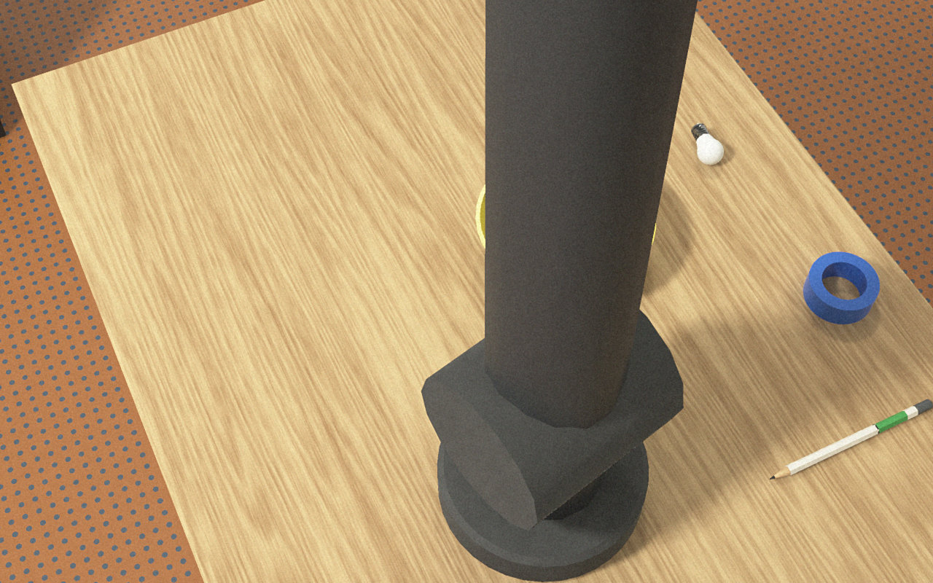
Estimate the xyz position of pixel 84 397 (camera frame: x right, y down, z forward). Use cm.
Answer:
(-49.8, 13.8, 166.2)

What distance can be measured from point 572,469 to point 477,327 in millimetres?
232

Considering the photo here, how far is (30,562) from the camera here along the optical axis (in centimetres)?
154.1

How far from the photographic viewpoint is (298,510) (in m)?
0.830

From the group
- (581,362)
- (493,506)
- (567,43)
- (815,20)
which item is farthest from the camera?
(815,20)

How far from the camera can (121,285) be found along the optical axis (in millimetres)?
923

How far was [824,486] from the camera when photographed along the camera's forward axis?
842mm

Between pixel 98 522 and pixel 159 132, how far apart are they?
0.733m

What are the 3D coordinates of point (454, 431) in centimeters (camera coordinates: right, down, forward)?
(-0.7, 8.0, 73.1)

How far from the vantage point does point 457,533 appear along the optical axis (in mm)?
807

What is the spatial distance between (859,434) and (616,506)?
0.605 feet

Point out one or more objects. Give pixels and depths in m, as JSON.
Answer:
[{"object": "bulb", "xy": [707, 145], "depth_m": 0.971}]

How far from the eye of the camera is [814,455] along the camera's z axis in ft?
2.776

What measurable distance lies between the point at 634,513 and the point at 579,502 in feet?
0.127

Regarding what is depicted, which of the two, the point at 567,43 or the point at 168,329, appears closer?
the point at 567,43

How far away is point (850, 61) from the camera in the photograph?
198.6cm

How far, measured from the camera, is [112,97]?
1.018 metres

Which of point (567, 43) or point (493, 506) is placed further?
point (493, 506)
